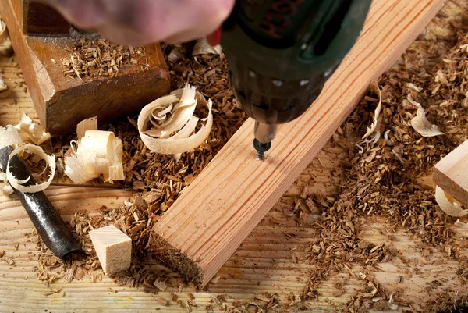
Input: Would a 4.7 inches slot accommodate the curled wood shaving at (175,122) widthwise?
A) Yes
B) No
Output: A
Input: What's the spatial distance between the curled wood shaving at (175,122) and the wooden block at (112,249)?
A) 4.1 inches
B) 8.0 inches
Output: A
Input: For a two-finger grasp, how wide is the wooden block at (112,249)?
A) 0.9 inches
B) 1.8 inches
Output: A
